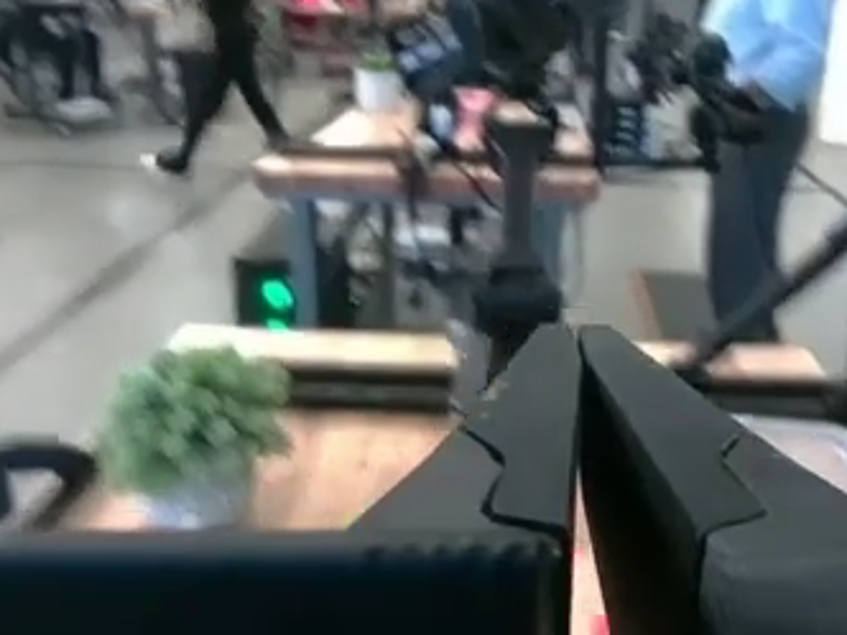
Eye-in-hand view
**Ignore everything else; how wide is the plant at column 192, row 419?**
about 12.2 cm

**What's the distance to the plant at column 192, row 419 from the camera position?**
about 59.6 cm

